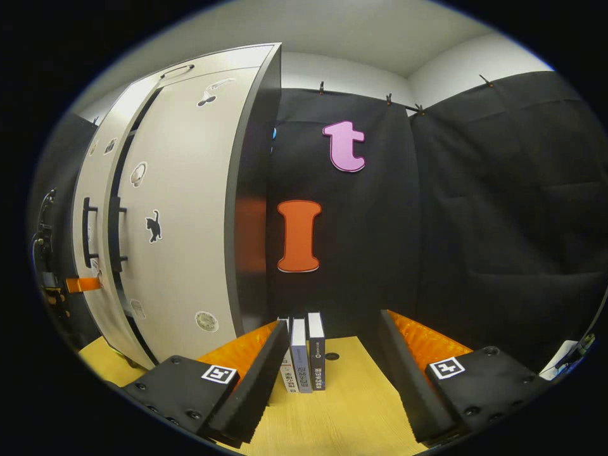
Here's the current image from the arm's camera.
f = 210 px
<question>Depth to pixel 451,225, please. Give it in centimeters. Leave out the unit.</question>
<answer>67.3</answer>
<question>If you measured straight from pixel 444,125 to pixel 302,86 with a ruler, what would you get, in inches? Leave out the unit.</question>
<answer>32.9</answer>
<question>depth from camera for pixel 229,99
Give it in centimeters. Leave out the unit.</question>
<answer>29.3</answer>
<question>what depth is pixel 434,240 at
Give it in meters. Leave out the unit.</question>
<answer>0.751</answer>
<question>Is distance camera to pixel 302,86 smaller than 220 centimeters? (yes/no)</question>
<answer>yes</answer>
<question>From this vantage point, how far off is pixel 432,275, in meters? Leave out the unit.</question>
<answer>0.741</answer>
